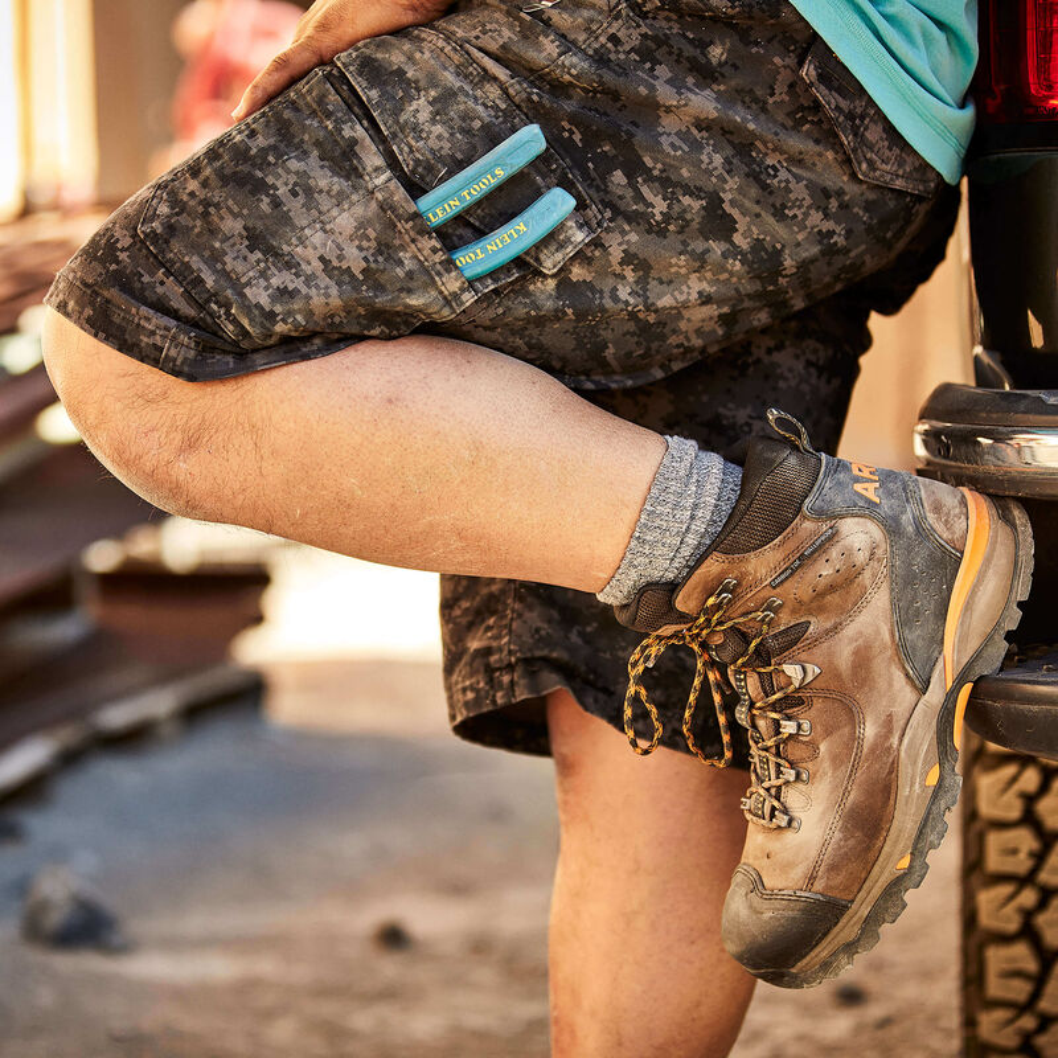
Need to know the nearer one: the small rock at pixel (69, 914) or the lugged rubber outsole. -> The lugged rubber outsole
How far does the gray crew sock lie from the point of view of this shot, in meters? -> 1.22 m
Quick one: depth of the work boot at pixel (836, 684), in meters? -> 1.25 m
